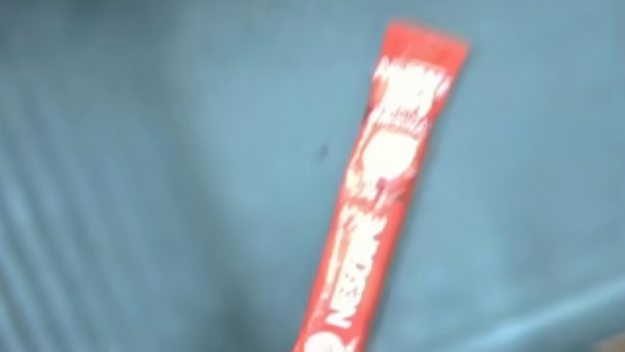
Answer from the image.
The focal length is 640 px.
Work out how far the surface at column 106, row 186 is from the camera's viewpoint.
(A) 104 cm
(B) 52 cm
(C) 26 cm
C
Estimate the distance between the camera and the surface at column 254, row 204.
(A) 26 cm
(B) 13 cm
A
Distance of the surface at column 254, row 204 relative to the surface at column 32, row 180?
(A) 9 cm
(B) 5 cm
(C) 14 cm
A
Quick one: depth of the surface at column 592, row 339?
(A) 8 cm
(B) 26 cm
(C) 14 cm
B
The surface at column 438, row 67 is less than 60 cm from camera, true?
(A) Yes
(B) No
A
